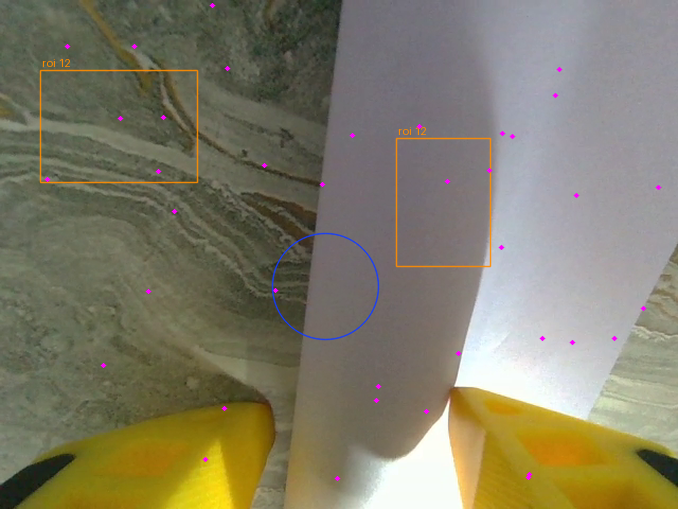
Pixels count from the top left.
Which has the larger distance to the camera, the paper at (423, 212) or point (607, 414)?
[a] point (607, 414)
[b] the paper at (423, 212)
a
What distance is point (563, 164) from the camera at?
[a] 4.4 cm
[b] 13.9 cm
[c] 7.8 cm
c
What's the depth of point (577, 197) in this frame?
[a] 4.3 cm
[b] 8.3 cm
b
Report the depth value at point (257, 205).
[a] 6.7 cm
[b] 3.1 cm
a
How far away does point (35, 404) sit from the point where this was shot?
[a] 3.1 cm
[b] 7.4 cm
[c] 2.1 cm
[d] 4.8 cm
b
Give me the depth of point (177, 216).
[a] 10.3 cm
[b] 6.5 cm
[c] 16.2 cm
b
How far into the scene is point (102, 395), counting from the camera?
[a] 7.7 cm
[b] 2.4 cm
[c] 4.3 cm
a
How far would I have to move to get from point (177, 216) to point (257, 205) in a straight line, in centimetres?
1.3 cm
